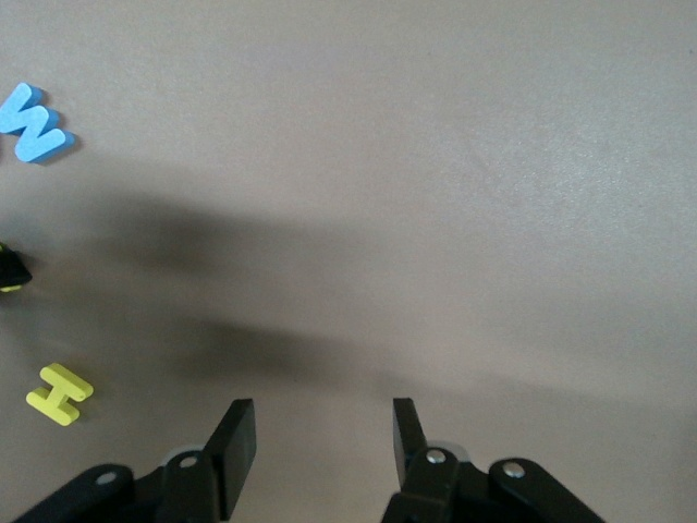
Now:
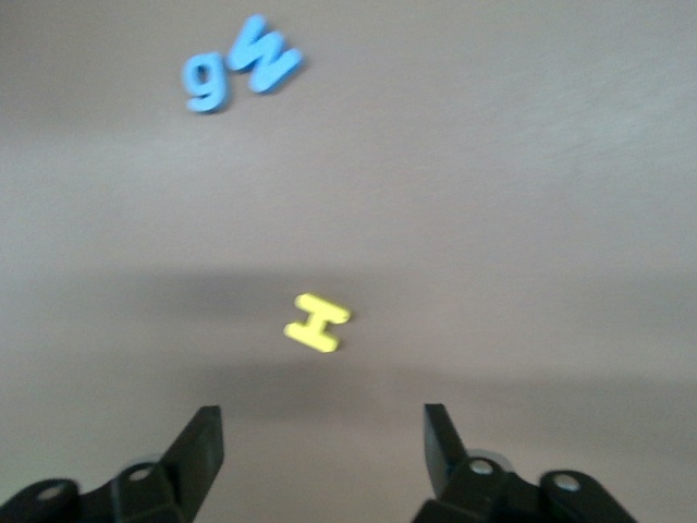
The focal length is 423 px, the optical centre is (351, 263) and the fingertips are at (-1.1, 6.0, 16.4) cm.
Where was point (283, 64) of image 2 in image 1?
[52, 141]
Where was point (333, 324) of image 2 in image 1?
[73, 400]
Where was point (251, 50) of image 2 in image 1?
[18, 117]
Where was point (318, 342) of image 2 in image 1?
[57, 415]
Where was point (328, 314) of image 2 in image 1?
[66, 392]
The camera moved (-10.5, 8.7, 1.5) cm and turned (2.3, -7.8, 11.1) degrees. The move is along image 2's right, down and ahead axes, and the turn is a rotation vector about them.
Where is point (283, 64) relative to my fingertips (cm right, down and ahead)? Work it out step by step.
In image 1: (52, 141)
Lens distortion: small
Without the rotation = (52, 141) rotated by (-2.3, 7.8, -11.1) degrees = (119, 217)
Shift in x = 119 - 283 = -164 px
Pixels from centre = 119 - 351 = -232 px
Depth = (focal length * move right - pixels from centre * move ahead) / shift = (423 * (-10.5) - (-232) * 1.5) / (-164) = (-4441.5 - (-348)) / (-164) = -4093.5 / (-164) = 25.0 cm
Right of the camera = (x - centre x) * depth / focal length = (283 - 351) * 25.0 / 423 = -4.0 cm
Down from the camera = (y - centre y) * depth / focal length = (64 - 263) * 25.0 / 423 = -11.8 cm
Offset = (right, down, depth) - fingertips = (-4.0, -11.8, 25.0) - (-1.1, 6.0, 16.4) = (-2.9, -17.8, 8.6) cm
Would the fingertips close on that exact spot? no
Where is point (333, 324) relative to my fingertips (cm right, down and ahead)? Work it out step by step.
In image 1: (73, 400)
Lens distortion: small
Without the rotation = (73, 400) rotated by (-2.3, 7.8, -11.1) degrees = (176, 452)
Shift in x = 176 - 333 = -157 px
Pixels from centre = 176 - 351 = -175 px
Depth = (focal length * move right - pixels from centre * move ahead) / shift = (423 * (-10.5) - (-175) * 1.5) / (-157) = (-4441.5 - (-262.5)) / (-157) = -4179 / (-157) = 26.6 cm
Right of the camera = (x - centre x) * depth / focal length = (333 - 351) * 26.6 / 423 = -1.1 cm
Down from the camera = (y - centre y) * depth / focal length = (324 - 263) * 26.6 / 423 = 3.8 cm
Offset = (right, down, depth) - fingertips = (-1.1, 3.8, 26.6) - (-1.1, 6.0, 16.4) = (0.0, -2.2, 10.2) cm
Would the fingertips close on that exact spot? no
